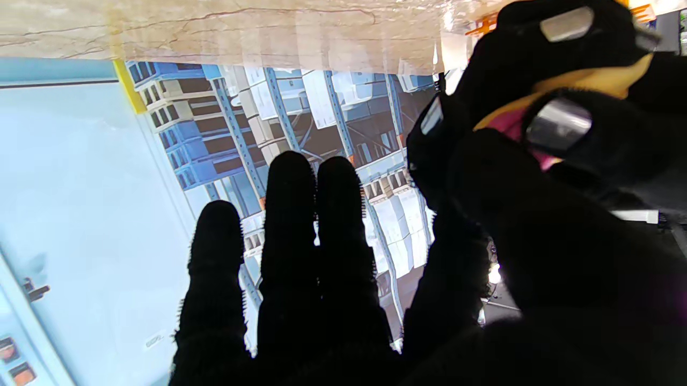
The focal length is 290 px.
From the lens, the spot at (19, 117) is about 290 mm away.
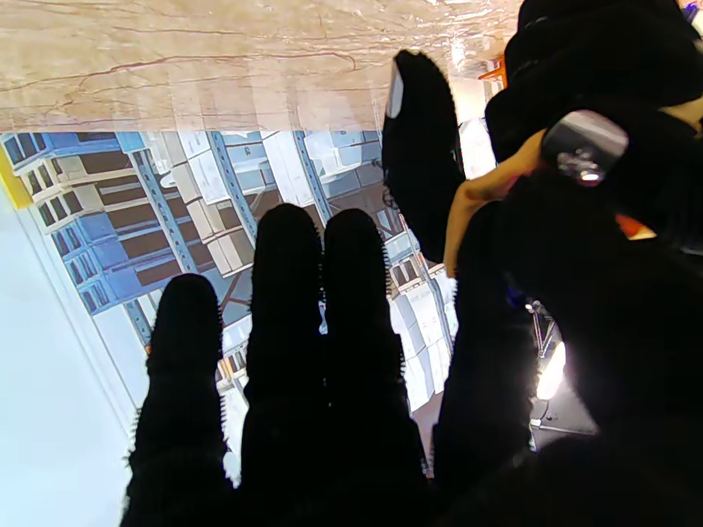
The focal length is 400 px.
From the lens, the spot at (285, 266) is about 104 mm away.
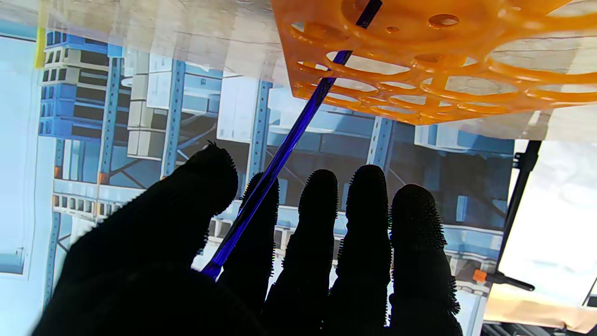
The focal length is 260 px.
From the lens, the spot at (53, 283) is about 428 mm away.
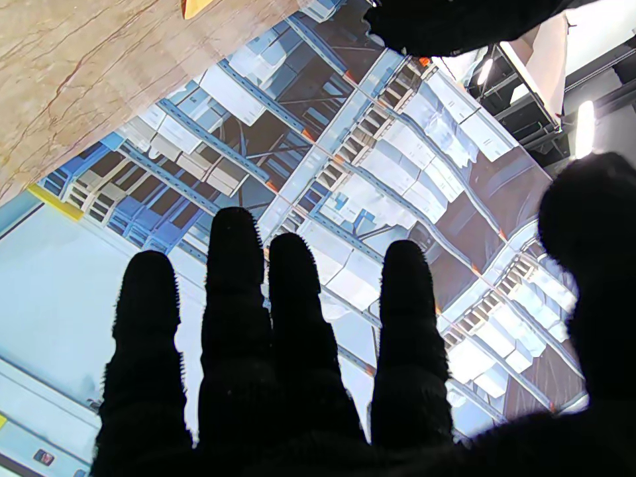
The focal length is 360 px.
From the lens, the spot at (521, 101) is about 4279 mm away.
